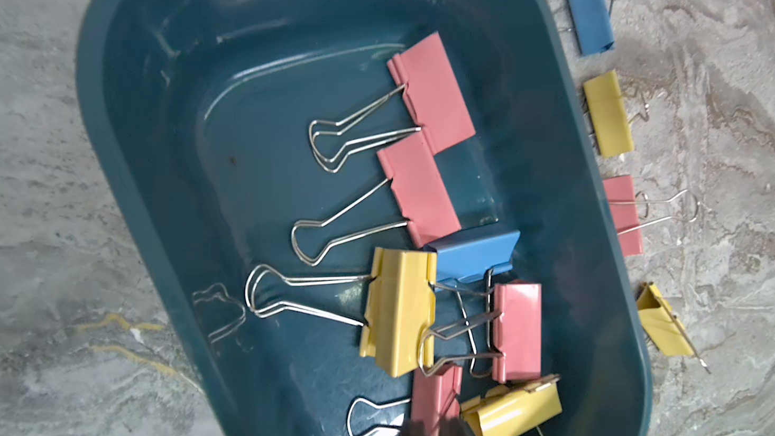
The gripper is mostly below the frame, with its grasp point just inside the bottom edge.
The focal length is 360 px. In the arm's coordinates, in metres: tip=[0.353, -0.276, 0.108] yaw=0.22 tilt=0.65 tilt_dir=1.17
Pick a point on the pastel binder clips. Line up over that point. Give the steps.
Pastel binder clips: pixel (398, 310)
Spot straight below the gripper: (364, 352)
Error right in the picture ~ 0.010 m
Error up in the picture ~ 0.021 m
Picture right, in the arm's axes = (cos(yaw), sin(yaw)) = (cos(0.22), sin(0.22)) = (0.976, 0.218)
Picture up, in the arm's axes = (-sin(yaw), cos(yaw)) = (-0.218, 0.976)
Move = error right * picture right + error up * picture up = 0.010 * (0.976, 0.218) + 0.021 * (-0.218, 0.976) = (0.005, 0.023) m
New position = tip + move = (0.353, -0.276) + (0.005, 0.023) = (0.358, -0.253) m
Length of the move = sqrt(0.005**2 + 0.023**2) = 0.024 m
Lined up before the move (within 0.02 m)? 0.024 >= 0.02, so no
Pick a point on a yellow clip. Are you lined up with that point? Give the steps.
Yellow clip: pixel (515, 413)
Spot straight below the gripper: (364, 352)
Error right in the picture ~ 0.077 m
Error up in the picture ~ -0.035 m
Picture right, in the arm's axes = (cos(yaw), sin(yaw)) = (cos(0.22), sin(0.22)) = (0.976, 0.218)
Picture up, in the arm's axes = (-sin(yaw), cos(yaw)) = (-0.218, 0.976)
Move = error right * picture right + error up * picture up = 0.077 * (0.976, 0.218) + (-0.035) * (-0.218, 0.976) = (0.083, -0.017) m
New position = tip + move = (0.353, -0.276) + (0.083, -0.017) = (0.436, -0.293) m
Length of the move = sqrt(0.083**2 + (-0.017)**2) = 0.085 m
Lined up (within 0.02 m)? 0.085 >= 0.02, so no
